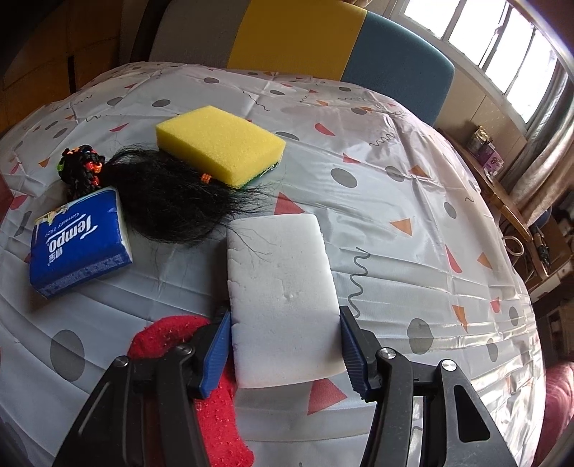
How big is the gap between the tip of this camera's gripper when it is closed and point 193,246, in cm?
7.2

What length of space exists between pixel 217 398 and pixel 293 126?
1.011 feet

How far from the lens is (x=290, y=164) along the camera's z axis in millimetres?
209

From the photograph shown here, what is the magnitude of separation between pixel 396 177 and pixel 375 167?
0.106 ft

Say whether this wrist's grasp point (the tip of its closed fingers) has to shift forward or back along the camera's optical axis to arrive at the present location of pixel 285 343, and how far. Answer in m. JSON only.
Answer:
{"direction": "back", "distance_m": 0.031}

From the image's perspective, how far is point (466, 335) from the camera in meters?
0.151

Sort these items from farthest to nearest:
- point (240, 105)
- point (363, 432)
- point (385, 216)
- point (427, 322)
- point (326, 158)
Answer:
1. point (240, 105)
2. point (326, 158)
3. point (385, 216)
4. point (427, 322)
5. point (363, 432)

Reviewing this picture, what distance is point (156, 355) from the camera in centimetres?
7.7

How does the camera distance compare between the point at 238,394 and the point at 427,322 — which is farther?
the point at 427,322

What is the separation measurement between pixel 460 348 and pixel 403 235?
0.127 m

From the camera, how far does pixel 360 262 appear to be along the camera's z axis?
16.2cm

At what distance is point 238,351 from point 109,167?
147 millimetres

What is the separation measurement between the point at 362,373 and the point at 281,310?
0.050m

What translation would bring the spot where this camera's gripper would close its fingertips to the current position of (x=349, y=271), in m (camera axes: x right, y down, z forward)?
(0.046, -0.022, 0.026)

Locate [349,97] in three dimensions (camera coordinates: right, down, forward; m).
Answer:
(0.144, -0.341, 0.391)

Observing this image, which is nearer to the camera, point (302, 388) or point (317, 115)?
point (302, 388)

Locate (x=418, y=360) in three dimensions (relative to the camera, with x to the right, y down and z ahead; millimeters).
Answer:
(99, 82, 128)

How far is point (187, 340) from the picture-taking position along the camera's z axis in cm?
8.8

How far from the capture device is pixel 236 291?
109 mm

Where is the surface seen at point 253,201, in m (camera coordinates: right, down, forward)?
(-0.025, -0.038, 0.167)

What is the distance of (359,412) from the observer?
101 millimetres

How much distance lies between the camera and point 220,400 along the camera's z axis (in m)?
0.077

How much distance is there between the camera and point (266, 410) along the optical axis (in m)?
0.093

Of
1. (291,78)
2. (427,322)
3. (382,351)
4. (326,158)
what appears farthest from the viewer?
(291,78)

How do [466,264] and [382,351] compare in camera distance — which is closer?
[382,351]

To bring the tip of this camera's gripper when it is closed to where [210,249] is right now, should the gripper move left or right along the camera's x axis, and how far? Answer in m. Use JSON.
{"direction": "left", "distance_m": 0.049}

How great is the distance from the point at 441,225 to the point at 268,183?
0.711 feet
